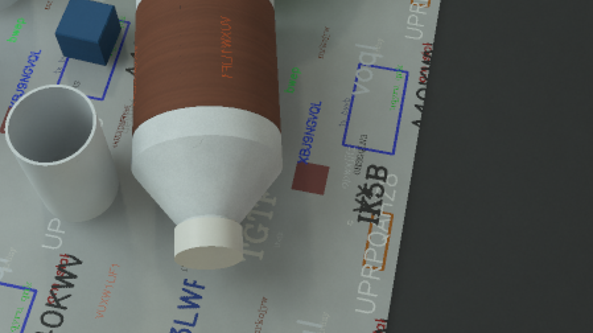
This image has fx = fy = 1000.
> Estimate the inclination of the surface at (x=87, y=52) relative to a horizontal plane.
Approx. 90°
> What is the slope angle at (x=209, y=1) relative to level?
Approx. 7°
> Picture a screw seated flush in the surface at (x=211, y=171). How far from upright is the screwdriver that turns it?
Approx. 38°
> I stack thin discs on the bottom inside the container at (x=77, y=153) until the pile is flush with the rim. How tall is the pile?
Approx. 6 centimeters
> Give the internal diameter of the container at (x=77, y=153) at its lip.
Approx. 4 centimeters
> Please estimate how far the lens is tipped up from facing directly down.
Approx. 25°
